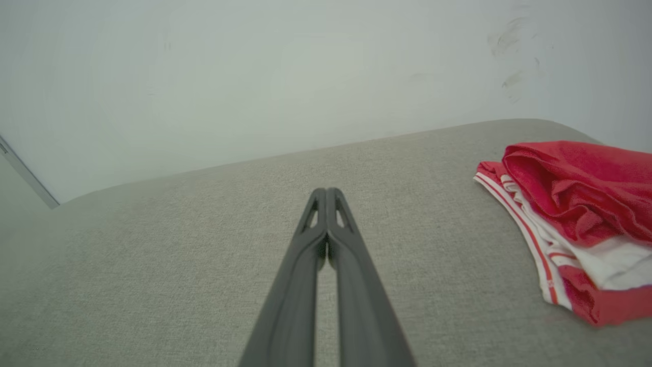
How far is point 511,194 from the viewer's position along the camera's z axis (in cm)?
25.3

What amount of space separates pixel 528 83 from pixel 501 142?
0.310 metres

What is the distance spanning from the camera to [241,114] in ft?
2.092

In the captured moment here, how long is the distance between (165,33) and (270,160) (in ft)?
1.346

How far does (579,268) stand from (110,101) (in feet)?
3.123

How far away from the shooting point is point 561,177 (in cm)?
20.2

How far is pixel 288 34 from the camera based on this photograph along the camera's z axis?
1.773 feet

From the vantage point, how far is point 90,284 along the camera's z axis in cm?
28.0

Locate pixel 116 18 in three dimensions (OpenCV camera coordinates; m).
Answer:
(-0.486, -0.379, 0.557)

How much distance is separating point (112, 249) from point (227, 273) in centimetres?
20.6

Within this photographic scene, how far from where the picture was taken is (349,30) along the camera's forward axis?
0.525m

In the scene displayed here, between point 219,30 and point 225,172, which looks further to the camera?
point 219,30

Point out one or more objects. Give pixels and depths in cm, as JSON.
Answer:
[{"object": "garment", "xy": [576, 204], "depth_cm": 18.9}]

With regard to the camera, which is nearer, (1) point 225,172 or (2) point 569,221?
(2) point 569,221

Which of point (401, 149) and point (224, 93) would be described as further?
point (224, 93)

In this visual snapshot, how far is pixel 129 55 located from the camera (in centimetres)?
59.6

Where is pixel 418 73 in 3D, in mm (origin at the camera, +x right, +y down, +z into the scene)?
(209, -239, 553)

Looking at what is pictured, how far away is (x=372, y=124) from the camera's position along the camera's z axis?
617 mm
